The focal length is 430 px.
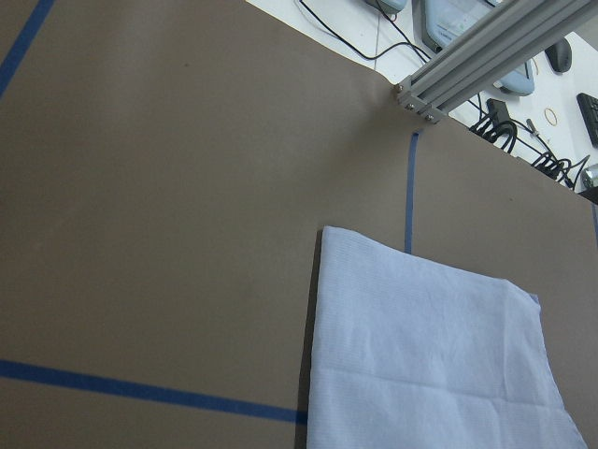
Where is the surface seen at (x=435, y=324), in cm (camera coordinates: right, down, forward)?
(14.1, 10.0, 44.8)

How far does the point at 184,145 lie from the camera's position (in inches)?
14.72

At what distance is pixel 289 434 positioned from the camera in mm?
342

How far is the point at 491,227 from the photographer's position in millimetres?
559

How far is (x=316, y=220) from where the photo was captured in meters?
0.42

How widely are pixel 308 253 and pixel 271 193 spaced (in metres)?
0.07

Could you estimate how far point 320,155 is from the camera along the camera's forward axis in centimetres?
44.9

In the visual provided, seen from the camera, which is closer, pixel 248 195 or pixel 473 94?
pixel 248 195

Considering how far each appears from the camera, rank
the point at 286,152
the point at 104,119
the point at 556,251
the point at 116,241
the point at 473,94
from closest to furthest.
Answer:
the point at 116,241, the point at 104,119, the point at 286,152, the point at 473,94, the point at 556,251

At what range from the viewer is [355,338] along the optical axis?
0.39 m

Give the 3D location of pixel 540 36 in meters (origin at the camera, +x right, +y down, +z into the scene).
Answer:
(0.235, -0.185, 0.421)

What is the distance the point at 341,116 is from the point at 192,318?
0.28 meters

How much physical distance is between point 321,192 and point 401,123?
16.6cm

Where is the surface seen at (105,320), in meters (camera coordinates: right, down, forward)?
(-0.135, 0.065, 0.301)

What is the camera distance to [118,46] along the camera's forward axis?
372mm

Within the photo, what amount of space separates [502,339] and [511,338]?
18 mm

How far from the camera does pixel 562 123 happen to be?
39.28 inches

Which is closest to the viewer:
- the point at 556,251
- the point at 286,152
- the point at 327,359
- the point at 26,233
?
the point at 26,233

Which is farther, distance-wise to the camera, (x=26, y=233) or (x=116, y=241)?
(x=116, y=241)

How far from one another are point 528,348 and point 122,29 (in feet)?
1.79

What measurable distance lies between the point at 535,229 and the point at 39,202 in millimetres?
598

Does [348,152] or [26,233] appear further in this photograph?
[348,152]

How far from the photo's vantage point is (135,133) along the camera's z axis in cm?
35.5
